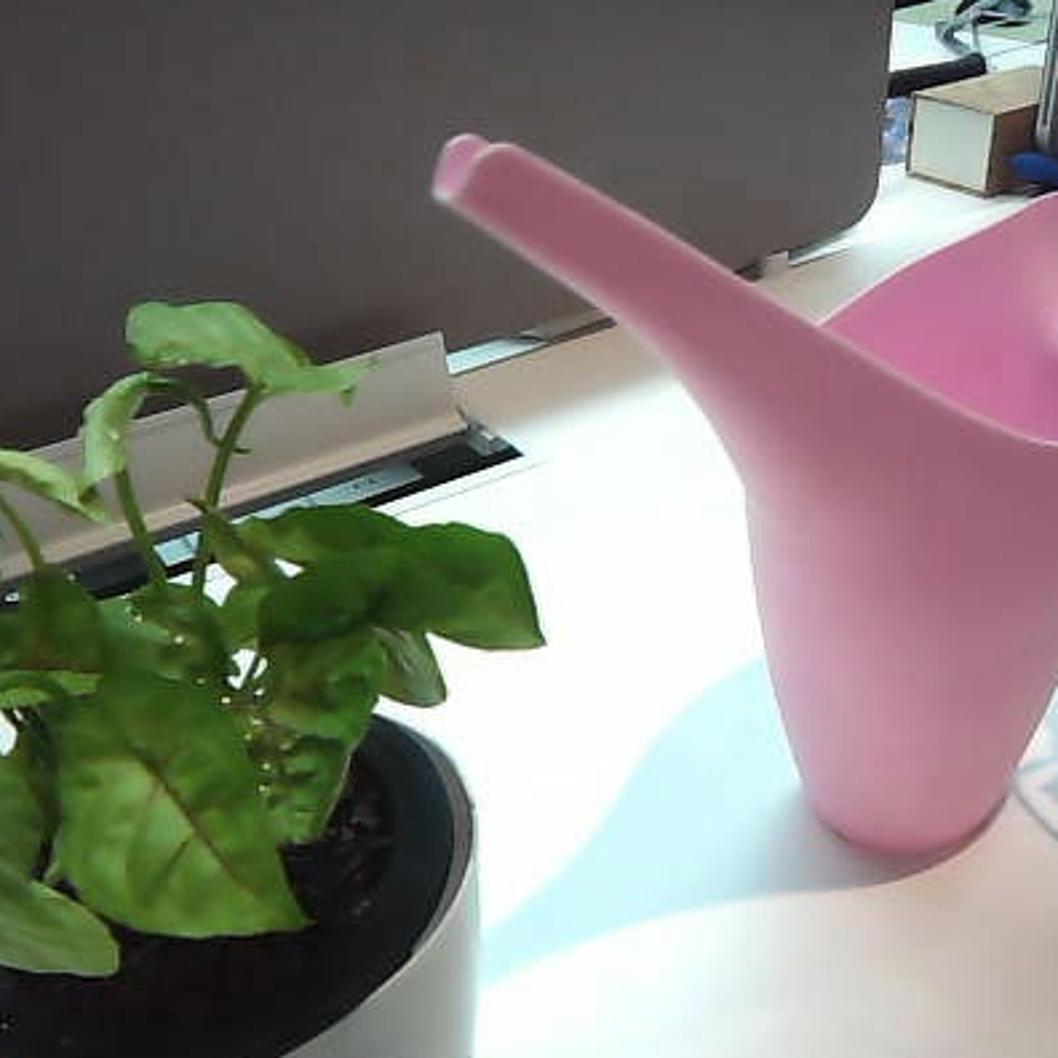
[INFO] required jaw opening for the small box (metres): 0.116
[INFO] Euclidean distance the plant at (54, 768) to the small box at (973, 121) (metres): 1.075
